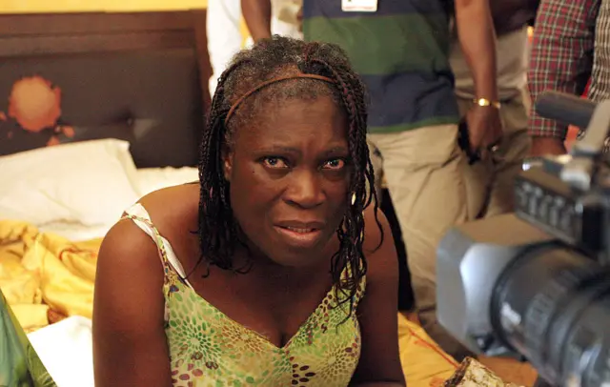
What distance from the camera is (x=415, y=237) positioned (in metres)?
2.14

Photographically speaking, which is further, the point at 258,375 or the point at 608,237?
the point at 258,375

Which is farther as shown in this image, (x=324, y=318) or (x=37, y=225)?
(x=37, y=225)

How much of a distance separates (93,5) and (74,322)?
5.00 feet

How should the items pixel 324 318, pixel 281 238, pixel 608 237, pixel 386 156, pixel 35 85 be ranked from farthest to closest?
1. pixel 35 85
2. pixel 386 156
3. pixel 324 318
4. pixel 281 238
5. pixel 608 237

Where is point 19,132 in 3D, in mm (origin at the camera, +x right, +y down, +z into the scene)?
(-987, -213, 2639)

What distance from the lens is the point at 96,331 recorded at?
1.14m

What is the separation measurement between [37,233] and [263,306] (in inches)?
47.1

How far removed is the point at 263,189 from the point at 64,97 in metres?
1.84

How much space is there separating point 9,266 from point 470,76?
4.58 feet

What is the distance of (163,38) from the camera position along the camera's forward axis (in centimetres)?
287

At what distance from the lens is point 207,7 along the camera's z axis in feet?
9.38

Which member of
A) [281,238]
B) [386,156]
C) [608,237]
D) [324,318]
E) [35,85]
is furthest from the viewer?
[35,85]

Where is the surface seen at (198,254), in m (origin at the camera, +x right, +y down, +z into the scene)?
(-0.17, 0.10, 1.19)

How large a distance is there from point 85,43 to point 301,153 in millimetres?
1938

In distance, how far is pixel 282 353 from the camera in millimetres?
1199

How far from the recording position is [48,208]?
2.39 metres

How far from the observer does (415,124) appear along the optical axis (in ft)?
6.62

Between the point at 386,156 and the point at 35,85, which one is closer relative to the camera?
the point at 386,156

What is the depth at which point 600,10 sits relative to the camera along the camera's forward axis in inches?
58.3

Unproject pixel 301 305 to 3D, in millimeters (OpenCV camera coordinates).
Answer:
(-5, 185, 1257)

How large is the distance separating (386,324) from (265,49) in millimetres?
527

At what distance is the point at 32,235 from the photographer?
2162 mm
